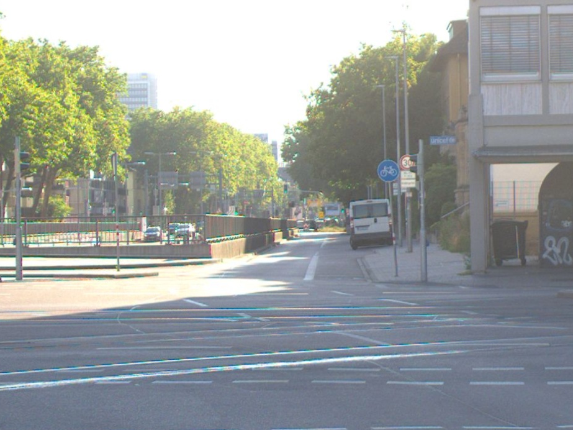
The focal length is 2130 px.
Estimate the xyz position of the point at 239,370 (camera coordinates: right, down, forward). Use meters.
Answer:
(-0.44, 1.47, 20.34)

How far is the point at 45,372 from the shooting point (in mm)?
20595

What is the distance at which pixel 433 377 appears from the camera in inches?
766

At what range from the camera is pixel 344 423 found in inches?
606

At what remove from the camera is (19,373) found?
20.8m

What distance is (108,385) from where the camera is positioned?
1887 centimetres

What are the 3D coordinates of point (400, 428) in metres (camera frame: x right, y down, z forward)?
(0.81, 1.51, 15.12)

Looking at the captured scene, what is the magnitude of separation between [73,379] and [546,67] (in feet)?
120

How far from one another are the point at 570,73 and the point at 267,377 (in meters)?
36.4

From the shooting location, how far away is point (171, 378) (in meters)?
19.6

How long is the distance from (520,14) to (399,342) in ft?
102

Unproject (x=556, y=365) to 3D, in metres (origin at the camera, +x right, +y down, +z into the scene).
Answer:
(2.65, 1.46, 20.79)

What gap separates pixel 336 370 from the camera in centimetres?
2027

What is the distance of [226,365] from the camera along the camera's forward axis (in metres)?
21.4

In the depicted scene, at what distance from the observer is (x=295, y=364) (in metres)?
21.3
